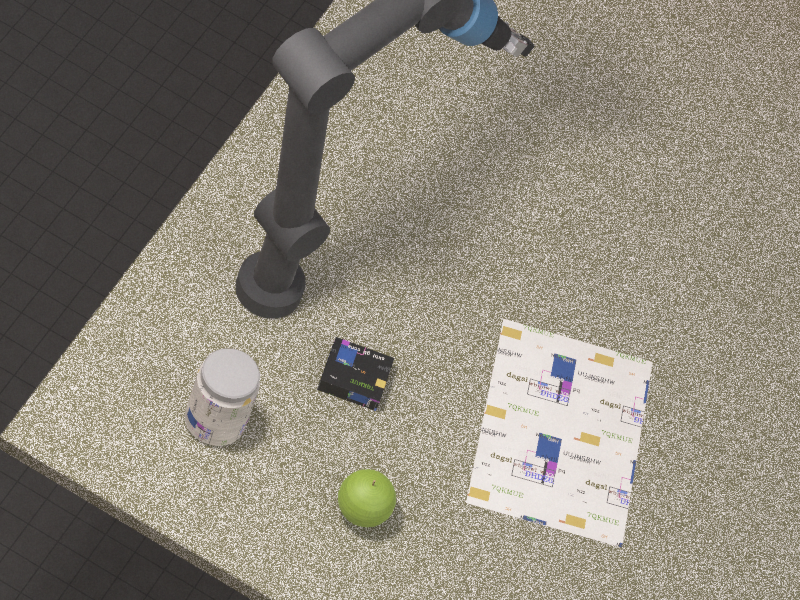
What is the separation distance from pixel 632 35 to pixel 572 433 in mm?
700

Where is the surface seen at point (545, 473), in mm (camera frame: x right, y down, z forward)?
(189, 225, 3905)

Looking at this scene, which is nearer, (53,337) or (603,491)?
(603,491)

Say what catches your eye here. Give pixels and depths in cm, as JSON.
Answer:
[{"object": "jar", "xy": [222, 397], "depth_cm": 372.0}]

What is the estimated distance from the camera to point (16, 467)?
4706mm

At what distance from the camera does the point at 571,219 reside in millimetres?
4145

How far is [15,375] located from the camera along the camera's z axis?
15.741ft

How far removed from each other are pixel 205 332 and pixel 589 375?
1.702 feet

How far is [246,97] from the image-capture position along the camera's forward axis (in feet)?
17.098

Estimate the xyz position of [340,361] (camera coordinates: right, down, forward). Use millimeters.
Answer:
(-77, 80, 3898)

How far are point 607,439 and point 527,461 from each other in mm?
120

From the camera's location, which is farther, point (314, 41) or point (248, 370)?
point (248, 370)

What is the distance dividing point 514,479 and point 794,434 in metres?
0.409

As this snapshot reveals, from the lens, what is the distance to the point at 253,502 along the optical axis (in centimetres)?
378.2

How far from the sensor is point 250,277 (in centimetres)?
392.6

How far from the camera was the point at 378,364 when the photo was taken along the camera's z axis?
390.9cm

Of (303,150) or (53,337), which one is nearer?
(303,150)

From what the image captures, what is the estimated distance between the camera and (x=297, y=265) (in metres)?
3.893
